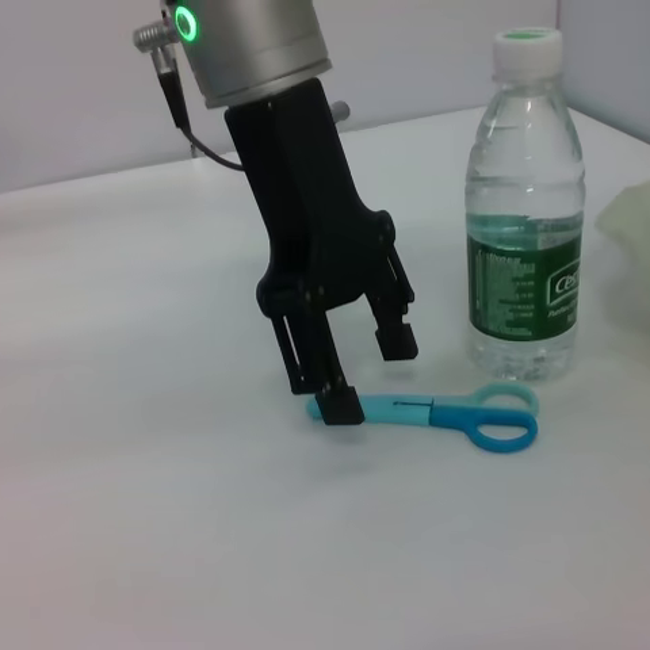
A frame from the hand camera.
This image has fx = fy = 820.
Before the grasp: does the bottle fit within a 33 mm grip aperture? (yes/no) -> no
Along whichever side is longest, how long is the bottle? (in millimetres) No need to be exact. Digits only. -> 181
For the log: distance between the bottle at (527, 169) and the scissors at (461, 413)? (in millimetres) No need to be exact. Digits only. -> 128
